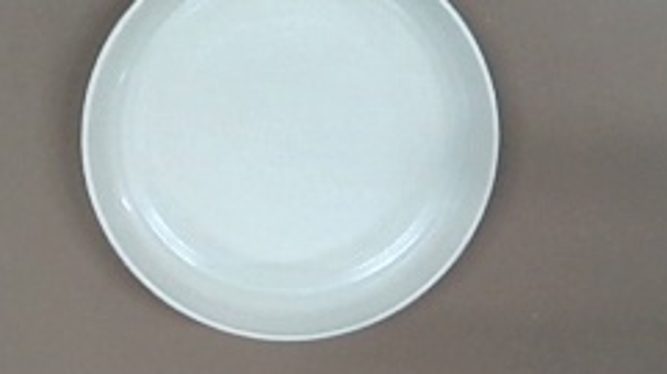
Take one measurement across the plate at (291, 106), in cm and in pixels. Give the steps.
Actual size ≈ 19.7 cm
Opposite edges: (84, 137), (496, 137)
Size in pixels = 496 − 84 = 412 px
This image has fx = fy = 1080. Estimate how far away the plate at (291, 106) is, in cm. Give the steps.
Depth = focal length × actual size / size in pixels = 1080 × 19.7 / 412 = 51.6 cm
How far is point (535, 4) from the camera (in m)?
0.52
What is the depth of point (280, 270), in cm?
55.4
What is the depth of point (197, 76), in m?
0.51
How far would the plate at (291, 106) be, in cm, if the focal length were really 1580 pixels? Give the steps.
Depth = focal length × actual size / size in pixels = 1580 × 19.7 / 412 = 75.5 cm
